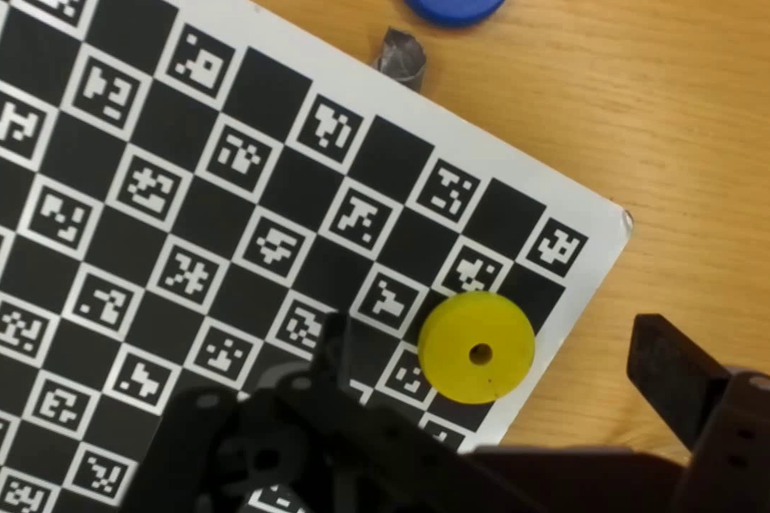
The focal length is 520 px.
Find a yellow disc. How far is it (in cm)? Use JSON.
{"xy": [475, 348], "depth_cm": 17.4}
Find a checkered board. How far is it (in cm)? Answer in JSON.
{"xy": [206, 187], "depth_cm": 15.7}
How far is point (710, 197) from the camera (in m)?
0.189
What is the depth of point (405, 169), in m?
0.159
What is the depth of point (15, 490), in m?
0.181
